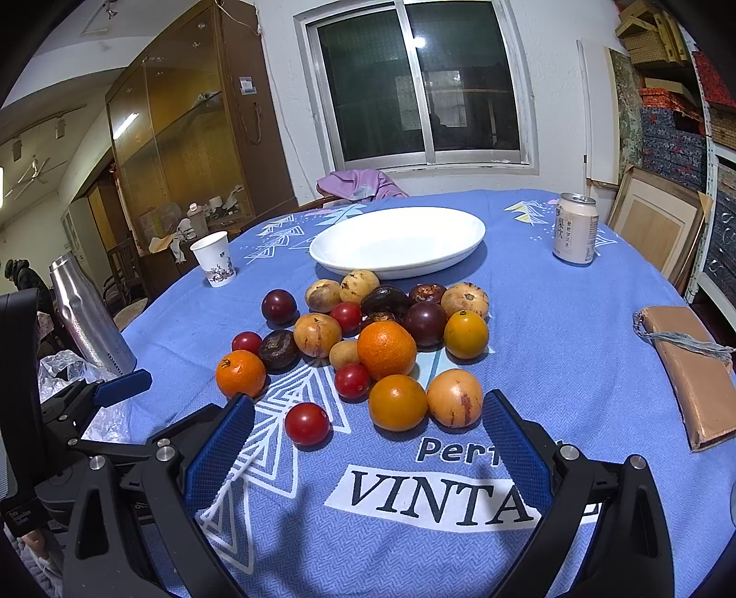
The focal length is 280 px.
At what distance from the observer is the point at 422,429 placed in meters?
0.18

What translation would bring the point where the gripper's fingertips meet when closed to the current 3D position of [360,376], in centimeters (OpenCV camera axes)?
(-0.8, 1.0, 7.6)

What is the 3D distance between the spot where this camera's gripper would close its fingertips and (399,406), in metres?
0.04

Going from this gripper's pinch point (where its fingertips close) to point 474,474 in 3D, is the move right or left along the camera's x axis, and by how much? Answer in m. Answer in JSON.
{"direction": "right", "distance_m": 0.060}

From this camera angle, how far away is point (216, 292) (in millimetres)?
435

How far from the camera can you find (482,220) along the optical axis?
1.592 feet

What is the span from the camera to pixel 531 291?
0.932 ft

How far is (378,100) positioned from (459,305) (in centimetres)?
159.6

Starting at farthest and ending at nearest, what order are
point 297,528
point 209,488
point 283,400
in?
point 283,400
point 297,528
point 209,488

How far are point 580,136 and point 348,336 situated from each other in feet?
5.24

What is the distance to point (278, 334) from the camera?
0.26 metres

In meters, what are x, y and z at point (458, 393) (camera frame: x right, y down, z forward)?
(0.055, 0.050, 0.165)

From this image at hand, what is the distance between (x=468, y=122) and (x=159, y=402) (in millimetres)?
1692

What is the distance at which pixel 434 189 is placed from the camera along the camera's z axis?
1.40 meters

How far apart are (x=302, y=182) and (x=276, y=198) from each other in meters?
0.22

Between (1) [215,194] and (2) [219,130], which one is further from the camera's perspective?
(1) [215,194]

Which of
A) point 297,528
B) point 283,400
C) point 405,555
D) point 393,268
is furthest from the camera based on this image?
point 393,268

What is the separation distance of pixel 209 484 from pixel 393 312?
22.1 cm

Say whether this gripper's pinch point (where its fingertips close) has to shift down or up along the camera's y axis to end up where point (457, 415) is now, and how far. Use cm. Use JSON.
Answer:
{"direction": "down", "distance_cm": 2.6}

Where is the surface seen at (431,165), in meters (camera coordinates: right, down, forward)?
(0.338, -0.818, 1.387)

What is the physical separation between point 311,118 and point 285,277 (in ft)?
4.45

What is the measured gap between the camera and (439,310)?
23.6 centimetres

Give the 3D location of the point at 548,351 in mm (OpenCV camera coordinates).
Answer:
(154, 32, 210)

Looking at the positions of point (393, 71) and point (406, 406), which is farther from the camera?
point (393, 71)

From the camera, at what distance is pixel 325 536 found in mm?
120

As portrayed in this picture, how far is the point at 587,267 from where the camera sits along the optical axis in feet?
0.99

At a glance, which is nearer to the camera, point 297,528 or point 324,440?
point 297,528
